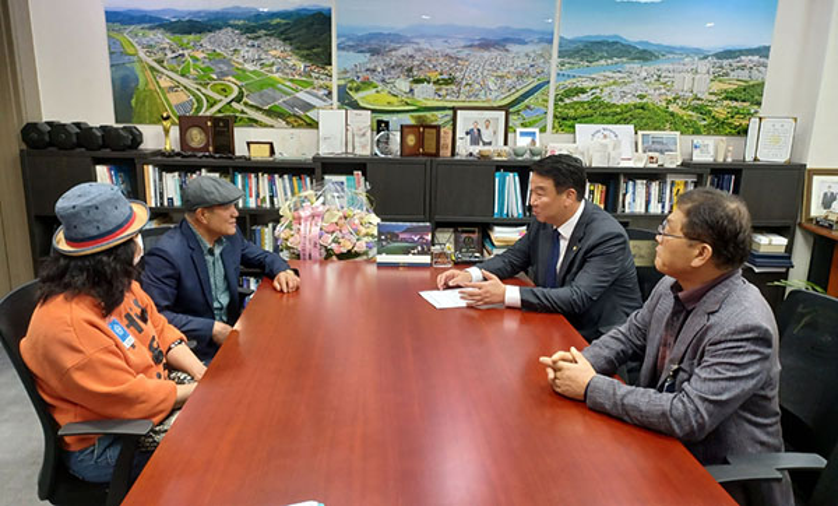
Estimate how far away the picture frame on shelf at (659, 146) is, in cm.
415.2
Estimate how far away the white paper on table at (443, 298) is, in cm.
224.2
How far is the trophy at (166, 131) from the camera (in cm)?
385.5
